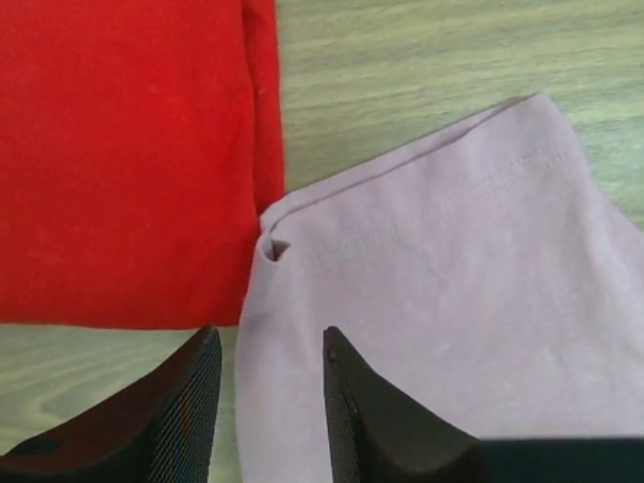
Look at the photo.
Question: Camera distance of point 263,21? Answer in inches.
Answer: 7.7

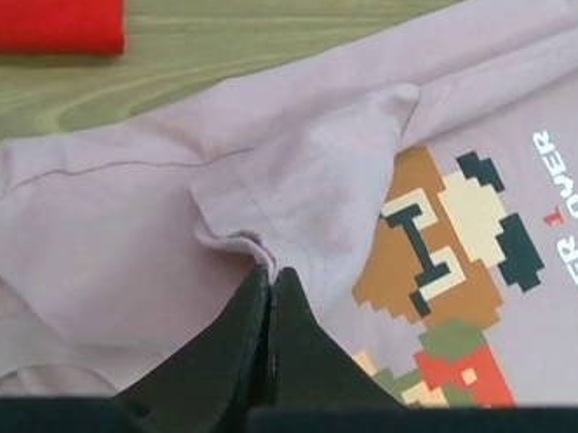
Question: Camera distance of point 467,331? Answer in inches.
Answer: 13.9

